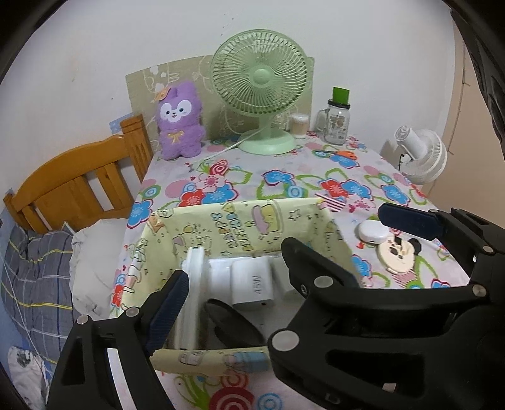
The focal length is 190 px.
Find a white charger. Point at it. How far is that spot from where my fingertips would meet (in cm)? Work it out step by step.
Where the fingertips would meet: at (254, 271), depth ≈ 13.1 cm
White charger: at (251, 275), depth ≈ 21.1 cm
Forward = object depth - fingertip depth = 21.1 - 13.1 = 8.0 cm
Right of the fingertips ≈ -0.3 cm
Down from the fingertips ≈ 2.7 cm
Total distance = sqrt(forward^2 + right^2 + down^2) = sqrt(8.0^2 + (-0.3)^2 + 2.7^2) = 8.4 cm
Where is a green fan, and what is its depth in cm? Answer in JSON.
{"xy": [258, 68], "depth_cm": 30.1}
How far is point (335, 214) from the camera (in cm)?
32.3
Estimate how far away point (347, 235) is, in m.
0.291
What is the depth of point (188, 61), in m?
0.394
